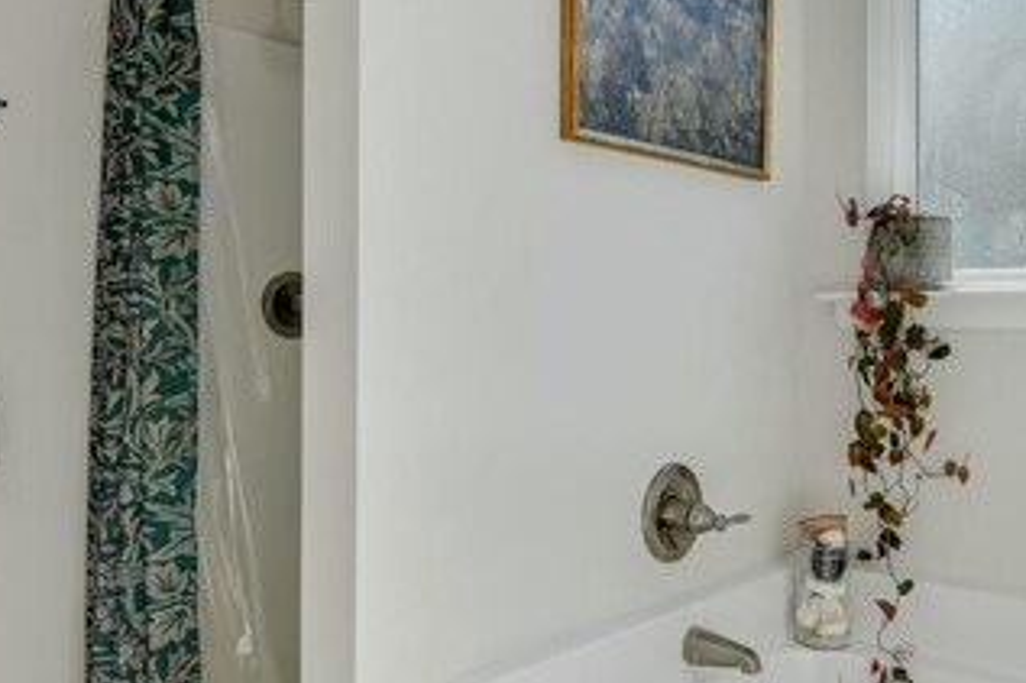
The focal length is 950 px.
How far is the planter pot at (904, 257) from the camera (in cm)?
165.6
